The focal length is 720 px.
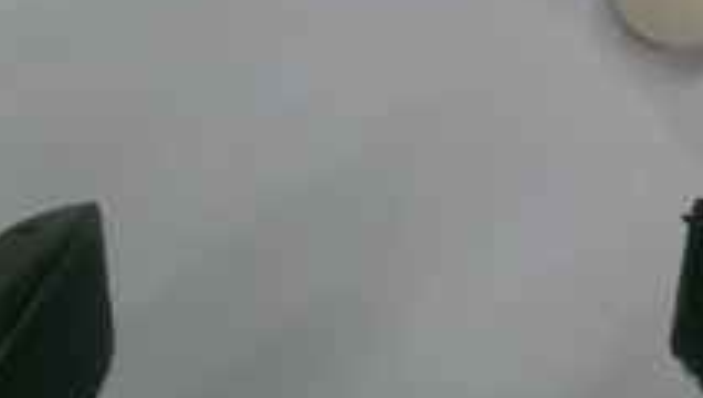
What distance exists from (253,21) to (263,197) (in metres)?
0.056

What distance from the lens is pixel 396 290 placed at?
17.7 centimetres

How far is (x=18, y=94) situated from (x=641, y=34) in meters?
0.177

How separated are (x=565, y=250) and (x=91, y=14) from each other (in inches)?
5.65

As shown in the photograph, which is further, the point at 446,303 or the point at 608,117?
the point at 608,117

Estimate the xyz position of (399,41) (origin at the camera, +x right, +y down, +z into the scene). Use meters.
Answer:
(0.014, -0.046, 0.211)

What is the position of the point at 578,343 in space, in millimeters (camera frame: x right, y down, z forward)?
(56, 35, 179)

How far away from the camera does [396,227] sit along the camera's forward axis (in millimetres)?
184

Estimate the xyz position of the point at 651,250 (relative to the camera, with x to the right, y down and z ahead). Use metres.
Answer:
(0.079, 0.014, 0.194)

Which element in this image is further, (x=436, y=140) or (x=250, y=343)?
(x=436, y=140)

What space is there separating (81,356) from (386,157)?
117mm

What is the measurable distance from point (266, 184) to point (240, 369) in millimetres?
48

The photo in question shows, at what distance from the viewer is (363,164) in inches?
7.51

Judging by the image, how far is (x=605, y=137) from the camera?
208 millimetres

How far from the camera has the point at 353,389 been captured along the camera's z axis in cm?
16.5

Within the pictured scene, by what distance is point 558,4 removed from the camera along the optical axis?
8.96 inches

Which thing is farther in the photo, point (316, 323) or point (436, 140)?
point (436, 140)

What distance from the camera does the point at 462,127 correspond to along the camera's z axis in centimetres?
20.1

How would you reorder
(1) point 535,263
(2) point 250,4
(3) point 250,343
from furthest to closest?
(2) point 250,4 → (1) point 535,263 → (3) point 250,343

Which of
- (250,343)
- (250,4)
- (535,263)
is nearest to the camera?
(250,343)

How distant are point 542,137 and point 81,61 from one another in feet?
0.420

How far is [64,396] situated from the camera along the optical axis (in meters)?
0.083

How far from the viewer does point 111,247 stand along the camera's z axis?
169 mm
